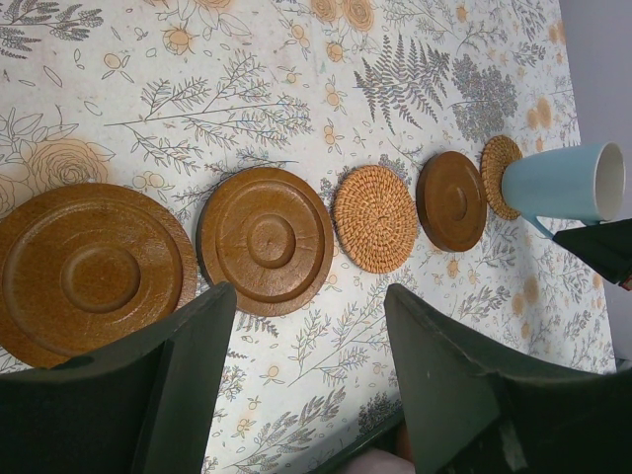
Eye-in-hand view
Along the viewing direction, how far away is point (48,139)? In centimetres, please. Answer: 21.5 centimetres
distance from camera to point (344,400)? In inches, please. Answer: 12.8 inches
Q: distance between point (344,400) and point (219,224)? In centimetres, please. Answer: 18.3 centimetres
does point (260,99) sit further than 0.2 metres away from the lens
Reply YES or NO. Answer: YES
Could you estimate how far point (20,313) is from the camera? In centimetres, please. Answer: 19.5 centimetres
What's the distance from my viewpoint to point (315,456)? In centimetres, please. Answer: 30.6 centimetres
